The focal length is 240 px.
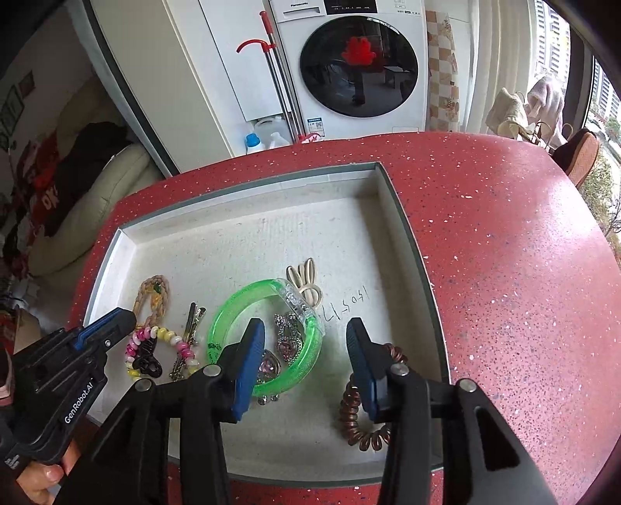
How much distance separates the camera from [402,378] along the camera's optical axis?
0.231 ft

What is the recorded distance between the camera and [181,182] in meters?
0.297

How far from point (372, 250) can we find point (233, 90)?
3.537ft

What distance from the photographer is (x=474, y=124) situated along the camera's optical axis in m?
0.727

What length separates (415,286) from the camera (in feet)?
0.428

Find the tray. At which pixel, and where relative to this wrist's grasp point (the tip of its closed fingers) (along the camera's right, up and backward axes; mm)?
(404, 233), offset (62, 57, -12)

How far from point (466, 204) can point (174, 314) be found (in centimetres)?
27.7

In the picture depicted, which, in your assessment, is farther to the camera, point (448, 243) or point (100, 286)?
point (100, 286)

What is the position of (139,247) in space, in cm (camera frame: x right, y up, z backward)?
(-19.8, 2.1, -23.8)

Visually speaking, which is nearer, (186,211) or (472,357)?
(472,357)

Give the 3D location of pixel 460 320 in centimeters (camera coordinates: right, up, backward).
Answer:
(10.5, -3.7, -13.3)

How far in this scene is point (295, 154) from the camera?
0.881 feet

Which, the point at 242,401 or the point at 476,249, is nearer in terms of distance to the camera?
the point at 242,401

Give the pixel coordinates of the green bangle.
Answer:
[233, 307]

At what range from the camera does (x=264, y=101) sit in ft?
2.921

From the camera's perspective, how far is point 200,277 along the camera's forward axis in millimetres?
192

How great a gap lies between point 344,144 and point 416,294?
0.692ft

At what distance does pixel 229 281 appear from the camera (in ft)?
0.601

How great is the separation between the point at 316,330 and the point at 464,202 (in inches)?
7.03
